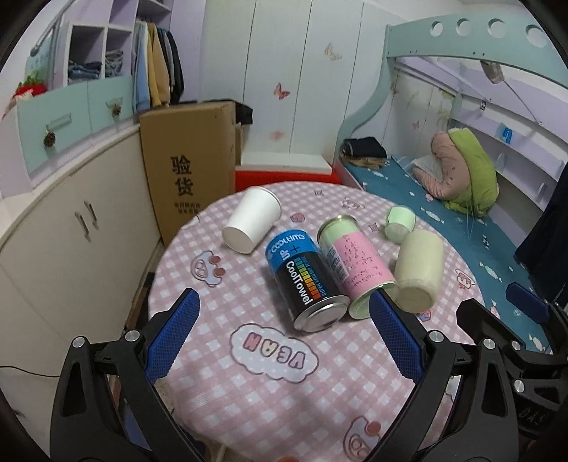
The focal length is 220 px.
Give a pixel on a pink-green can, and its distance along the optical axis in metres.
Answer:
(355, 265), 0.240 metres

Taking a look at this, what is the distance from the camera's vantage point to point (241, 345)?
208 mm

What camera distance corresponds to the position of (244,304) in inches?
9.93

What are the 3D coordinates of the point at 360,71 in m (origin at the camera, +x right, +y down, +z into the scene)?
(0.593, -1.214, 1.294)

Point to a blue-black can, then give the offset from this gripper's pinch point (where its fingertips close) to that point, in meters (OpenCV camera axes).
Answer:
[304, 281], offset (0.020, 0.018, 0.083)

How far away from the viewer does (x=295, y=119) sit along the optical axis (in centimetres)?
152.6

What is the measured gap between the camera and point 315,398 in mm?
166

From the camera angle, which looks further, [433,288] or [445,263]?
[445,263]

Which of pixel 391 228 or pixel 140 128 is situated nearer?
pixel 391 228

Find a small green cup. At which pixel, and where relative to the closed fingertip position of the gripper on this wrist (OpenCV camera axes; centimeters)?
[400, 224], offset (20.4, -4.2, 21.4)

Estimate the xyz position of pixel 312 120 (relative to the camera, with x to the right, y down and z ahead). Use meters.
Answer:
(0.222, -0.841, 1.541)

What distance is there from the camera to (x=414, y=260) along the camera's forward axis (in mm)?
248

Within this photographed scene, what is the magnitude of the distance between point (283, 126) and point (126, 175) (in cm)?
118.4

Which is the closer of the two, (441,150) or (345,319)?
(345,319)

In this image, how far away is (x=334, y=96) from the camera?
1.43 metres

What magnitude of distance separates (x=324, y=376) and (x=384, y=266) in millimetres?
139

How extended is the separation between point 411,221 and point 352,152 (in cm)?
124.2

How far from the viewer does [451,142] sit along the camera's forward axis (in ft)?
3.77

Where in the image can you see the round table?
[270, 398]

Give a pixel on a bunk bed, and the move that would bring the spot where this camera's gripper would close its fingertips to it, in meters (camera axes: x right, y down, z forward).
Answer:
(444, 206), offset (1.088, -0.184, 1.057)

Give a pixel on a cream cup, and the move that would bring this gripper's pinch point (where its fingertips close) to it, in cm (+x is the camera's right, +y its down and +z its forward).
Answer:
[419, 271], offset (16.9, 1.9, 10.1)

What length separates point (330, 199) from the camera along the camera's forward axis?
47.9 cm

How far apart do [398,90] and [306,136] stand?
3.017ft
